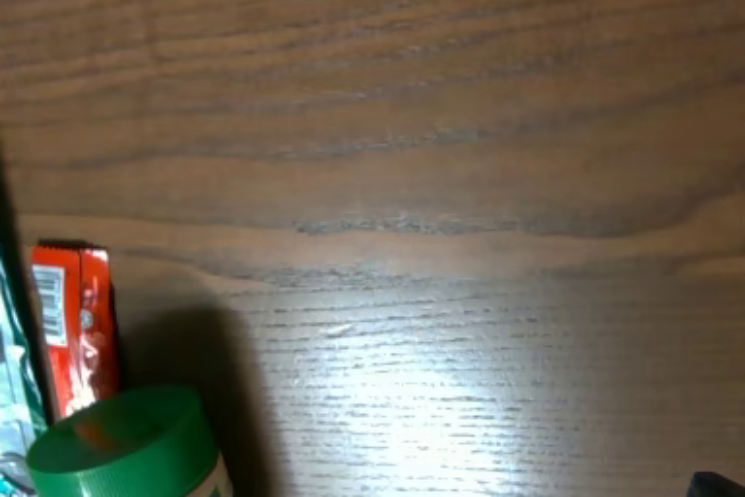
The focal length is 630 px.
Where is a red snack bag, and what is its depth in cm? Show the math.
Position in the image: (70, 268)
Edges: (44, 333), (113, 322)
Span in pixels = √((113 - 44)² + (333 - 322)²) = 70 px
Physical span ≈ 3.0 cm
Distance = focal length × physical span / span in pixels = 630 × 3.0 / 70 = 27.0 cm
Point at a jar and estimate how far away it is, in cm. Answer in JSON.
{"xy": [127, 463], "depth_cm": 21.1}
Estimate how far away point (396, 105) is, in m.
0.200
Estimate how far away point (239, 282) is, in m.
0.238
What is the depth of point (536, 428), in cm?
22.8
